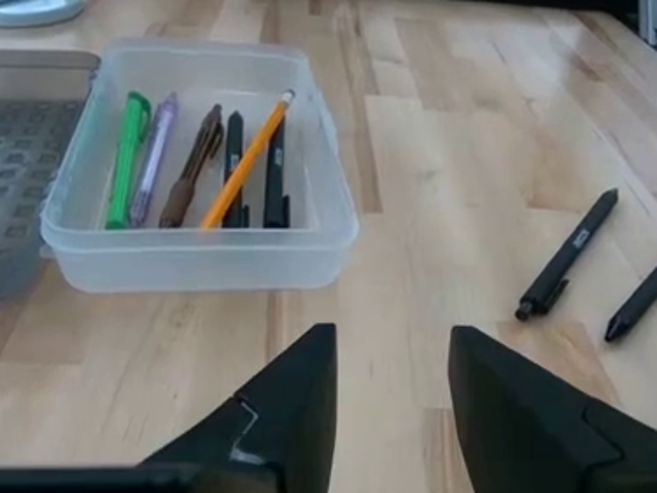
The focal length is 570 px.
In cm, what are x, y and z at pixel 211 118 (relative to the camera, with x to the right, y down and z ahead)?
(-7.4, -8.1, 36.1)

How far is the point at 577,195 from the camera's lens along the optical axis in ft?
1.148

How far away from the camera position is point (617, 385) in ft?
0.754

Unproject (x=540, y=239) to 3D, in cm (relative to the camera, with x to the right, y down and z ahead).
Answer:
(11.7, -0.4, 31.0)

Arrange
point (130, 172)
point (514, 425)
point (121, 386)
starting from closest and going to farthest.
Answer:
point (514, 425) → point (121, 386) → point (130, 172)

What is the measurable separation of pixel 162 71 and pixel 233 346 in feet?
0.742

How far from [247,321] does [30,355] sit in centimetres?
8.7

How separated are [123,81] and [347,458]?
0.291 meters

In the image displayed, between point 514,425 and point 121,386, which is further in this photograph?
point 121,386

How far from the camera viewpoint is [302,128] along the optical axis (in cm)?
34.4

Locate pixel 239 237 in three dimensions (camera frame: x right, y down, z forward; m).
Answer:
(-0.038, -0.004, 0.241)

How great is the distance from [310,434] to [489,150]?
0.348 metres

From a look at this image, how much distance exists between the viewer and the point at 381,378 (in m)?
0.229

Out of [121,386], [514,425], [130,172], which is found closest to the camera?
[514,425]

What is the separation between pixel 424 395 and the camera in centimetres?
22.4

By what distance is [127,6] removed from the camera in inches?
22.29

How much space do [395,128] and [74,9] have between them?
1.120ft

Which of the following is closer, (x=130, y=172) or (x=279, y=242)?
(x=279, y=242)

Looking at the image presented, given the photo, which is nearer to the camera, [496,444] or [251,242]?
[496,444]

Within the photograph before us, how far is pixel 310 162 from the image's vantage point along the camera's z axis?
1.037 ft

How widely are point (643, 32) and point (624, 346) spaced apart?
1.654 ft

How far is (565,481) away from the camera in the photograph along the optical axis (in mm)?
62

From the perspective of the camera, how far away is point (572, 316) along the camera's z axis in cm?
26.1
